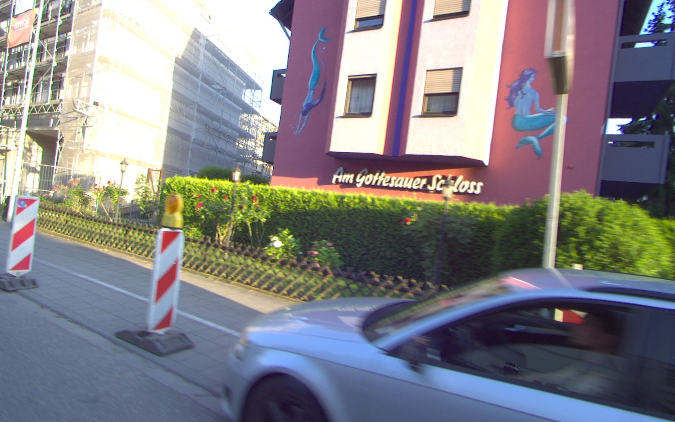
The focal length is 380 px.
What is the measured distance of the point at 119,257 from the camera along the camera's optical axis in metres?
8.99

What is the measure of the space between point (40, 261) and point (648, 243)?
10.5m

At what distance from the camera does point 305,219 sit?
10.3 meters

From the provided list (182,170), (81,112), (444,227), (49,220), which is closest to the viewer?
(444,227)

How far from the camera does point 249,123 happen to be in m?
30.7

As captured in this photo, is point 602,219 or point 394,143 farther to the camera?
point 394,143

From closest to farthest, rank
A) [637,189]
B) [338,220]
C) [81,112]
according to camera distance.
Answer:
1. [338,220]
2. [637,189]
3. [81,112]

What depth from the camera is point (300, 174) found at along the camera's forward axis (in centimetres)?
1504

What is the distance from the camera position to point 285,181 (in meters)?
15.4

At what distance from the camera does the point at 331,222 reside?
9801 millimetres

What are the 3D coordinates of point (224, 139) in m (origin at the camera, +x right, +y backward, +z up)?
(-7.98, -27.12, 4.88)

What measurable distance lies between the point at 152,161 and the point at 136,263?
13.6 metres

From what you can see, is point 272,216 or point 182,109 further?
point 182,109

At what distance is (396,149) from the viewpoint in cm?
1224

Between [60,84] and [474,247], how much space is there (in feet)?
75.8

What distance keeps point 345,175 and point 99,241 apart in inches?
310

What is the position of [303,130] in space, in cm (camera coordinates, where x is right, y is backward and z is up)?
(-133, -1515, 305)

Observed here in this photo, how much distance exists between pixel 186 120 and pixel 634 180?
70.4 ft

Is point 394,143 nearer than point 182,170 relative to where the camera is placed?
Yes

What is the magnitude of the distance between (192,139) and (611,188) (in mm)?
21139

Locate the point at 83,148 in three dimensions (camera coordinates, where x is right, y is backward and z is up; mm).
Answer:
(-10974, -16556, 2583)

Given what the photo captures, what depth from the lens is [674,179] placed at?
531 inches

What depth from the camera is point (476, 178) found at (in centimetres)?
1184
